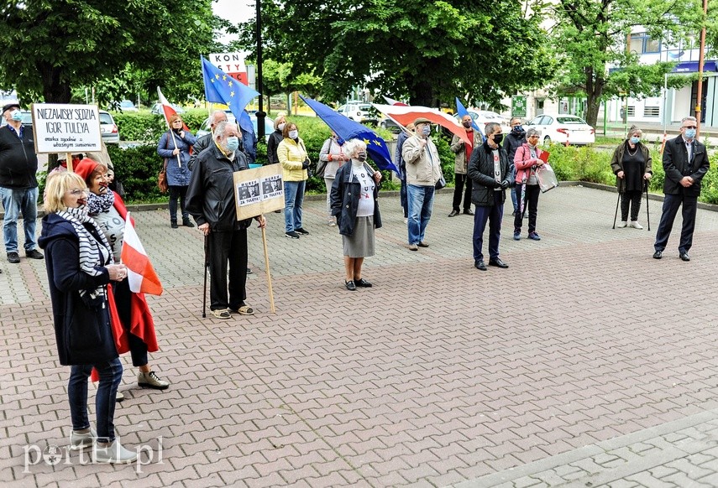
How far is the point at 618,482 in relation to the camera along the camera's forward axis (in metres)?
4.91

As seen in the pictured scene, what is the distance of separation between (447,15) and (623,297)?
412 inches

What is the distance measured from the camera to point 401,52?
19969mm

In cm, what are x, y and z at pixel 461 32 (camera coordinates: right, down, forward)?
(240, -498, 1864)

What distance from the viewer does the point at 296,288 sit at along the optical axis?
32.8 ft

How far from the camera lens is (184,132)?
1341cm

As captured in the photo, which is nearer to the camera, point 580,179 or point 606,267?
point 606,267

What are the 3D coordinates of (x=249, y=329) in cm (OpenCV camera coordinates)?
(-112, 88, 818)

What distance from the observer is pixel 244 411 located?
6.02 metres

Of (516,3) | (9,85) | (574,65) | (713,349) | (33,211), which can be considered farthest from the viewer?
(574,65)

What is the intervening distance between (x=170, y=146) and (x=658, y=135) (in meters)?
32.2

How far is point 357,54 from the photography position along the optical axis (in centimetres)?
1988

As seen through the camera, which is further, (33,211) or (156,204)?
(156,204)

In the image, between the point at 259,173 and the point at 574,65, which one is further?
the point at 574,65

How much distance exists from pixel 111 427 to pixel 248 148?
9.77 meters

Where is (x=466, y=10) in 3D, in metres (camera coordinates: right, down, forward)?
(2.62, -5.70, 19.36)

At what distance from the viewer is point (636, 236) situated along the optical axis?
13.7 m

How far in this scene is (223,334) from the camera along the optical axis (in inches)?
314

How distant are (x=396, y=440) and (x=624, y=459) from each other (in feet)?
4.96

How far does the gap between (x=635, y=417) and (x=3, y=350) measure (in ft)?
18.3

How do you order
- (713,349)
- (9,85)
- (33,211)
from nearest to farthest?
(713,349), (33,211), (9,85)

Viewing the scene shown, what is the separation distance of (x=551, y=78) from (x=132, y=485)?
19.0 m

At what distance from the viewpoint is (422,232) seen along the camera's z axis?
12641 millimetres
